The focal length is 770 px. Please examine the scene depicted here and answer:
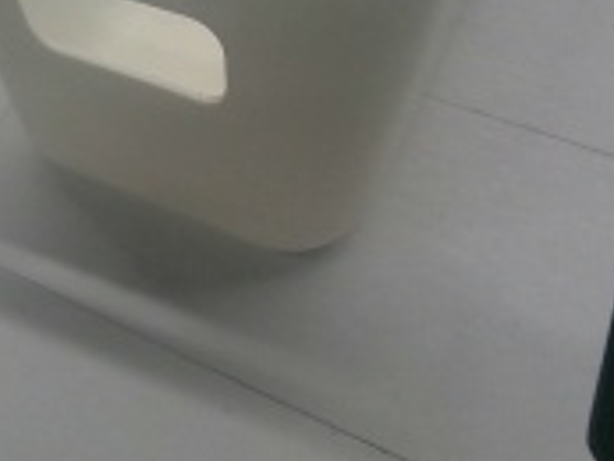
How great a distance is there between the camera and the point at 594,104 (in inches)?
8.50

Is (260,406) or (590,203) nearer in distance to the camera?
(260,406)

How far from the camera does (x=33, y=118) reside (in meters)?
0.169

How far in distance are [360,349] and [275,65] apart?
0.246 ft

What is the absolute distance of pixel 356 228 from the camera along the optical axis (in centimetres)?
19.0

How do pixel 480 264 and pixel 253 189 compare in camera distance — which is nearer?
pixel 253 189

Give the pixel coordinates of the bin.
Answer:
(189, 30)

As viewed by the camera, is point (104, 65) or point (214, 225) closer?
point (104, 65)

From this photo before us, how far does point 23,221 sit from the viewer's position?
0.183 metres

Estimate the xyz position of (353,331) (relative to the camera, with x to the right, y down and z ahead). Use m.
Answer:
(0.009, 0.022, 0.176)

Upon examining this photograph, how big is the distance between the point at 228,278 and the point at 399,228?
0.042m

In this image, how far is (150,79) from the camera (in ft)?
0.455

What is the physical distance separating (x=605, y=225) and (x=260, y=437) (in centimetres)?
9.6

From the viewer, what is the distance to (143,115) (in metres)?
0.149

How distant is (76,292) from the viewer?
17.4 centimetres

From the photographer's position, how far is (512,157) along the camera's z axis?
8.07 inches

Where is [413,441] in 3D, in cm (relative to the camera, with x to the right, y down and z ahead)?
(2.1, 4.3, 16.5)

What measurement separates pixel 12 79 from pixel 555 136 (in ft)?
0.438
